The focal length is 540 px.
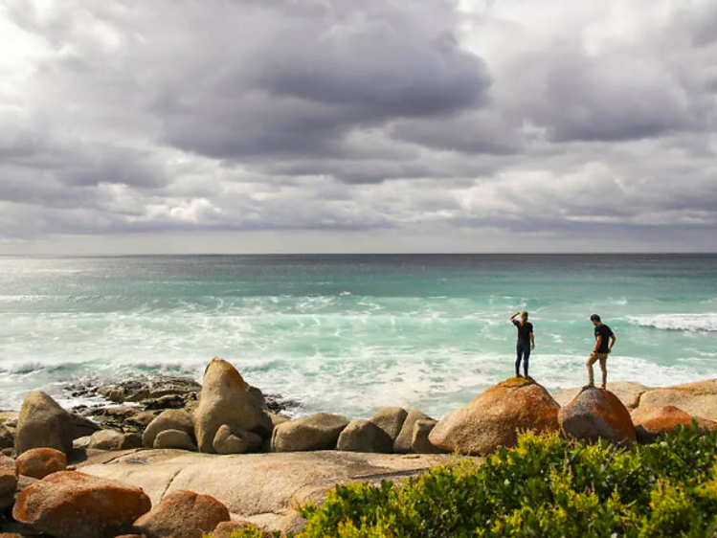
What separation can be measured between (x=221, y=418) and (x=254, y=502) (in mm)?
5464

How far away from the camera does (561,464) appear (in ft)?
21.0

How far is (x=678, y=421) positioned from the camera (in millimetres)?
10853

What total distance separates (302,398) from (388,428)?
716 centimetres

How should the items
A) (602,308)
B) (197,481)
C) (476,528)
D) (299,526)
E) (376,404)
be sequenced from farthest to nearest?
1. (602,308)
2. (376,404)
3. (197,481)
4. (299,526)
5. (476,528)

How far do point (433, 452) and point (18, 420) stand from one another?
426 inches

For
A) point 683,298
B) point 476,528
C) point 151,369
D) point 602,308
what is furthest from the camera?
point 683,298

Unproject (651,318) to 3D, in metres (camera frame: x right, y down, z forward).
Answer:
(20.81, 3.52, 38.45)

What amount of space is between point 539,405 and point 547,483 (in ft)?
18.3

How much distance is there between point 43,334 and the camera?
110 ft

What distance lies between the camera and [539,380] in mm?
21898

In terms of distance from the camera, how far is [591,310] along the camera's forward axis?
43.9 m

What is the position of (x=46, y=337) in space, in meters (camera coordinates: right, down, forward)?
(-18.77, 4.13, 32.58)

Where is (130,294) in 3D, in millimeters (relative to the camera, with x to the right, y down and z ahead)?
(-26181, 2939, 62239)

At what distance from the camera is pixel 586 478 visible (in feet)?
19.5

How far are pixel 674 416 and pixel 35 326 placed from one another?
3814cm

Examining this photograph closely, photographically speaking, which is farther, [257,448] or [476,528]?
[257,448]

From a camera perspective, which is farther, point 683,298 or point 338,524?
point 683,298

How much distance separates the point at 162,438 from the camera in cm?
1444

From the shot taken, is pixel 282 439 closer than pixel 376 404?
Yes

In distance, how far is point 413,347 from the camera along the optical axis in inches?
1128

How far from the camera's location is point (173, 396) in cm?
2069

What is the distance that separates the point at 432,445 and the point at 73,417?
1038cm
